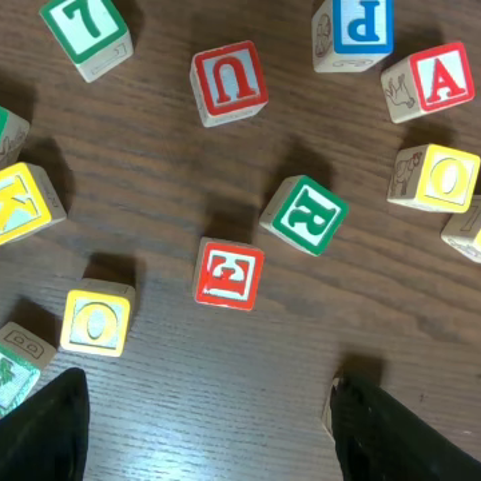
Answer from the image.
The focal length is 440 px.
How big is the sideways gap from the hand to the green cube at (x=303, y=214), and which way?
47 millimetres right
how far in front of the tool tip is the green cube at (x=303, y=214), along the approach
124 millimetres
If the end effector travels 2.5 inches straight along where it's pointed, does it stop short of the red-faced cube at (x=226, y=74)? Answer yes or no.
Yes
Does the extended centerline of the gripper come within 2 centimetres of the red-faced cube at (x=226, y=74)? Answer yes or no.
No
